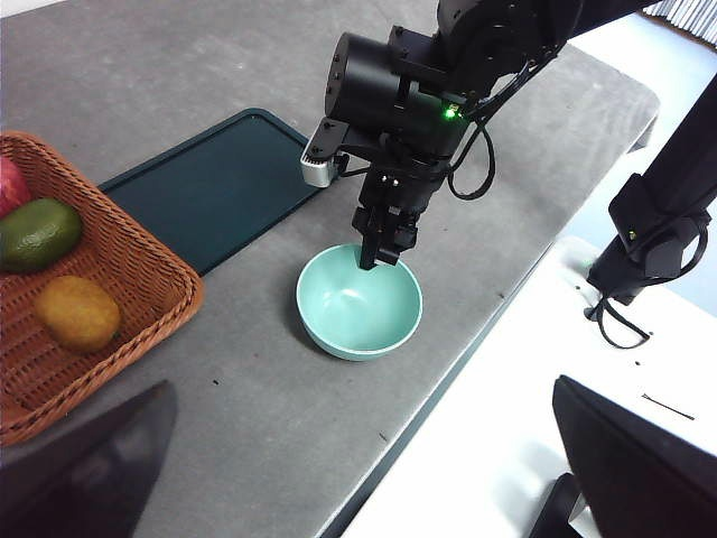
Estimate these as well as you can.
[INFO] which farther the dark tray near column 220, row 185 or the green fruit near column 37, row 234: dark tray
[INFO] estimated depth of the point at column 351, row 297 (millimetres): 528
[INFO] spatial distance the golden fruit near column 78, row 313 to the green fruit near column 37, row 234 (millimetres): 95
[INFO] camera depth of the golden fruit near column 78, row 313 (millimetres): 418
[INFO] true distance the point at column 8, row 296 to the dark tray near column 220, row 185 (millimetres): 240
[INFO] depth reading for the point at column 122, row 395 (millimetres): 440
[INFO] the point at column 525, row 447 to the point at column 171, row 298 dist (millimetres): 353
